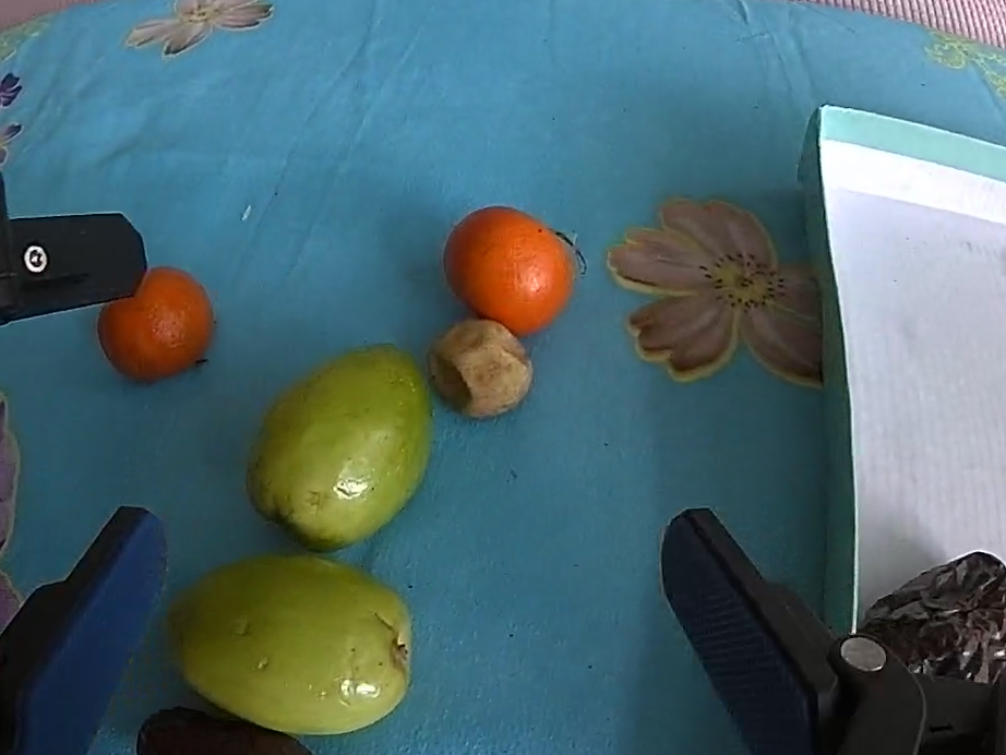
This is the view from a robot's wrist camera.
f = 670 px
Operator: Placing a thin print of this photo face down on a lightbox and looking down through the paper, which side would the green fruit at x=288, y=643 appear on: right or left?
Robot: right
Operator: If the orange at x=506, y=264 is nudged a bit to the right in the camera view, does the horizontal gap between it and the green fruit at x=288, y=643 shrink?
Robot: no
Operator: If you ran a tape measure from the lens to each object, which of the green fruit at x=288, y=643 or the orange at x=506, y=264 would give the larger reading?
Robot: the orange
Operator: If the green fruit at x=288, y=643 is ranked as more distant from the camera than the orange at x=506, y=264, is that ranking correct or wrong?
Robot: wrong
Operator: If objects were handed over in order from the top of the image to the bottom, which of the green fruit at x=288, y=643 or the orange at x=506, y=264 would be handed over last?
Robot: the green fruit
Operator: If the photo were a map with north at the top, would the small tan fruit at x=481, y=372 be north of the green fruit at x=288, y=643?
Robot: yes
